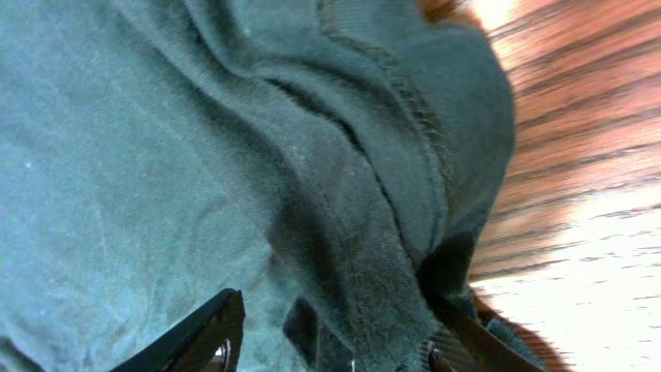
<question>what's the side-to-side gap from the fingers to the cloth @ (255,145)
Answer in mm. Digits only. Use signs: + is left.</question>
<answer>+20</answer>
